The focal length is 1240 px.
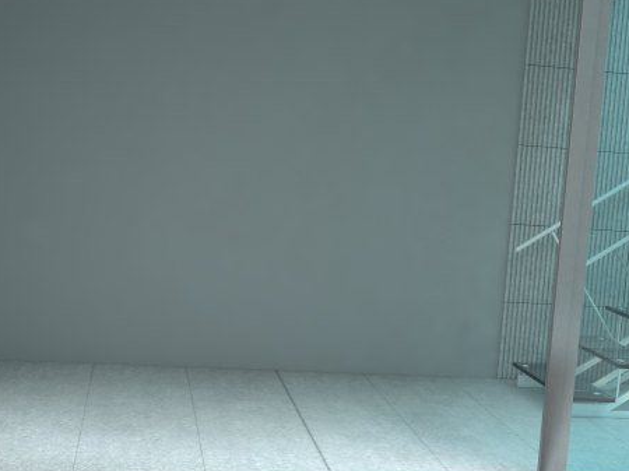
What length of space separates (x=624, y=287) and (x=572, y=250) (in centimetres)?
24

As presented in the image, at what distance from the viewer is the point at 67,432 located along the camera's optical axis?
4722 mm

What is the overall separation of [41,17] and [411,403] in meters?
2.49

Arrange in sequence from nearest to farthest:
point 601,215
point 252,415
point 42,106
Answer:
point 601,215 < point 252,415 < point 42,106

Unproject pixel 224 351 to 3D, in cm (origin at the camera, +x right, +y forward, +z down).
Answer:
(-45, 619, 58)

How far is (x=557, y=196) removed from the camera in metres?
6.34

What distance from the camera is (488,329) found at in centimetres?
636

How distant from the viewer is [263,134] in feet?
20.1

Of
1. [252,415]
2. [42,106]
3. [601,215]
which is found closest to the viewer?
[601,215]

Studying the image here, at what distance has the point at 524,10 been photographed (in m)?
6.24

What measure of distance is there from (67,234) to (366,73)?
64.9 inches

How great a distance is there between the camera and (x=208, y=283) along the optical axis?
6146 millimetres

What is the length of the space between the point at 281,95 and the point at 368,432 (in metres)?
1.88

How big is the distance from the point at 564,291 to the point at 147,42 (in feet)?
8.59

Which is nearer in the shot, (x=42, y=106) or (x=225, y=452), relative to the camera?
(x=225, y=452)

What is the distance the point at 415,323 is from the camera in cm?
631

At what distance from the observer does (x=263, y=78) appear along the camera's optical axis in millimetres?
6093

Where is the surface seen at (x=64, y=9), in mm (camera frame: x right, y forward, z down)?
(-1158, 5942, -1052)

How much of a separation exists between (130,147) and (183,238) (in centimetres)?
50

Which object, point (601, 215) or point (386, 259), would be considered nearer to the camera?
point (601, 215)

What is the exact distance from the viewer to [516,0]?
20.4ft

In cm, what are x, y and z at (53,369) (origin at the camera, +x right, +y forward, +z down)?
(-122, 588, 63)

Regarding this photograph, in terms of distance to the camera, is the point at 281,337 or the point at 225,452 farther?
the point at 281,337
